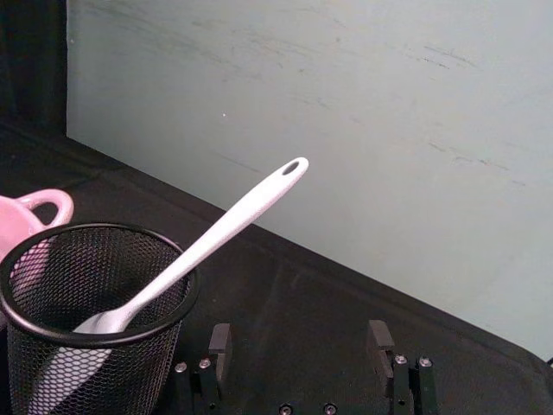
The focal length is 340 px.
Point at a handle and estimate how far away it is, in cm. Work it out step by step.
Position in the image: (271, 189)
Edges: (127, 311), (306, 159)
Apparent size = √((306 − 127)² + (311 − 159)²) = 235 px
Real size ≈ 13.2 cm
Distance from the camera = focal length × real size / apparent size = 340 × 13.2 / 235 = 19.1 cm
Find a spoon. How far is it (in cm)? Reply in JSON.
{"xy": [114, 320], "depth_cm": 18.7}
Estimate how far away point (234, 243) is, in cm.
39.8
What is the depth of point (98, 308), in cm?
22.1
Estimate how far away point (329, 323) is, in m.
0.342
